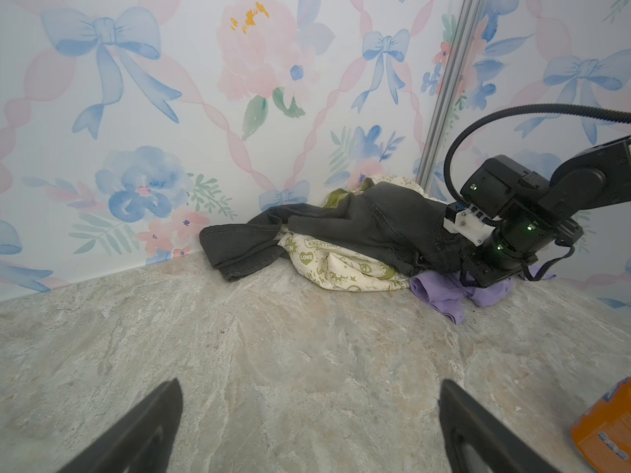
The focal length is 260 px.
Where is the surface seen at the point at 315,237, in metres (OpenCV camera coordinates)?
(0.000, 0.003, 0.544)

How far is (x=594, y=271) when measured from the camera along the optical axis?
0.606 meters

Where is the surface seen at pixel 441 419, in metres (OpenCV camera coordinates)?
(0.044, 0.060, 0.092)

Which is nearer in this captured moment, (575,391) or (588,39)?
(575,391)

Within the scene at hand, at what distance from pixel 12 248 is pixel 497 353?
81.4 centimetres

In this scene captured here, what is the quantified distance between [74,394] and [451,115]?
100.5 centimetres

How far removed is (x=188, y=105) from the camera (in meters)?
0.480

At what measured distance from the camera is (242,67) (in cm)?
50.1

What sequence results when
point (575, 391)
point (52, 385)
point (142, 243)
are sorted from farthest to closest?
point (142, 243), point (575, 391), point (52, 385)

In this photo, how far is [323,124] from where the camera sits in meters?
0.645

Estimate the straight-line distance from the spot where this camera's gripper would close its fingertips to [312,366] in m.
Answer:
0.317

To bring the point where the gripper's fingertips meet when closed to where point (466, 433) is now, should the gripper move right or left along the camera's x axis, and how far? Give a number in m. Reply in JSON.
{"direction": "right", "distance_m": 0.047}

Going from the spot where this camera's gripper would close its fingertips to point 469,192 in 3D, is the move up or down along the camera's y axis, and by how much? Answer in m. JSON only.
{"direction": "up", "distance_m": 0.113}

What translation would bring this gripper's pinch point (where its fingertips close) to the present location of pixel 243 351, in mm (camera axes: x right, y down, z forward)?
(-106, 110, 302)

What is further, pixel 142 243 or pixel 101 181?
pixel 142 243

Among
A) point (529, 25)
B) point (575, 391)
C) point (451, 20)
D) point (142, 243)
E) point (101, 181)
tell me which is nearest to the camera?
point (575, 391)

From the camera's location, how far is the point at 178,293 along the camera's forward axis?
47.6 centimetres

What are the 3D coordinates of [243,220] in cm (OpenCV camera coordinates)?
(-17.6, -3.5, 64.1)

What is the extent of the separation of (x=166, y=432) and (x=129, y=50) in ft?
1.706

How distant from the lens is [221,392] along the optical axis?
13.56 inches

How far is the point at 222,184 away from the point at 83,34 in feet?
0.951

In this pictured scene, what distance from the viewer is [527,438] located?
0.331 meters

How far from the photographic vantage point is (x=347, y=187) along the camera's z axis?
30.49 inches

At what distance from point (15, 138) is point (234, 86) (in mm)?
339

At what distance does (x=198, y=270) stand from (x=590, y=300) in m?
0.795

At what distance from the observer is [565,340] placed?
0.461 m

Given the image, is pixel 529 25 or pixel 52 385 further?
pixel 529 25
